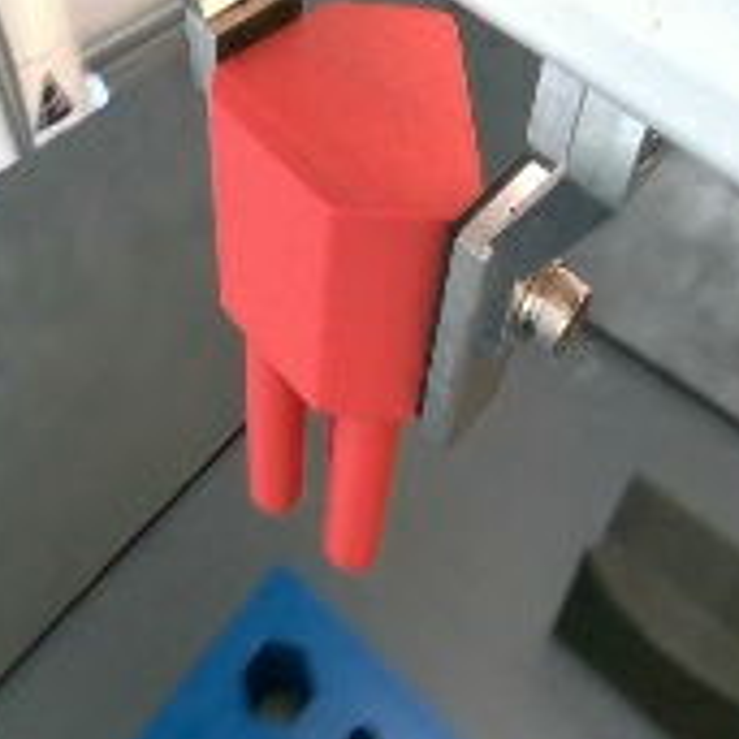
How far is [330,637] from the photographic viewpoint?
0.394 meters

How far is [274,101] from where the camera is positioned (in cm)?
13.5

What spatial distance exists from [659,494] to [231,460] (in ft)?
1.023

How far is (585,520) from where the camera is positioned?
517 millimetres

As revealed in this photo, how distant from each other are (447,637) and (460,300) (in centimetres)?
36.2

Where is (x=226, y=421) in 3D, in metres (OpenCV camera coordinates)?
(-0.112, 0.031, 0.524)

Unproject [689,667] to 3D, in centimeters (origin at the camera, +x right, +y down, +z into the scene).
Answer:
(18.1, 12.8, 39.5)

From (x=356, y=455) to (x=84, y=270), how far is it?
13.85 inches

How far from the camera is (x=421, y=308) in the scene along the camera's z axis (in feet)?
0.455

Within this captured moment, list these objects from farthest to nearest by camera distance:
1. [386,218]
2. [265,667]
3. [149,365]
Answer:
[149,365]
[265,667]
[386,218]

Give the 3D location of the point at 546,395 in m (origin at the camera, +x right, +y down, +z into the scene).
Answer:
(0.147, 0.017, 0.584)

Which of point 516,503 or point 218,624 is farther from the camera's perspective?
point 516,503

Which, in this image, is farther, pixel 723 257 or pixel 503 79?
pixel 503 79

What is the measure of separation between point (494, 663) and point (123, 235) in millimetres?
342

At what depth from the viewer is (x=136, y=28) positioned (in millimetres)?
936

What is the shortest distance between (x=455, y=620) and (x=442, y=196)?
1.212ft

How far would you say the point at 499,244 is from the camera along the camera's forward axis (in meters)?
0.117

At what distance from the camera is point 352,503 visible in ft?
0.612

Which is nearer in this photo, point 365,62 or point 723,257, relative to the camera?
point 365,62

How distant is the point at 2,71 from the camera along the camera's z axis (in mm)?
543

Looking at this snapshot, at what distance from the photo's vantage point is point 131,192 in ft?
1.597

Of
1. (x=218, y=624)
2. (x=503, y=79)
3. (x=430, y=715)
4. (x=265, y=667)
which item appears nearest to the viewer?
(x=430, y=715)

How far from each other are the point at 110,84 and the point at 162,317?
51.3 centimetres
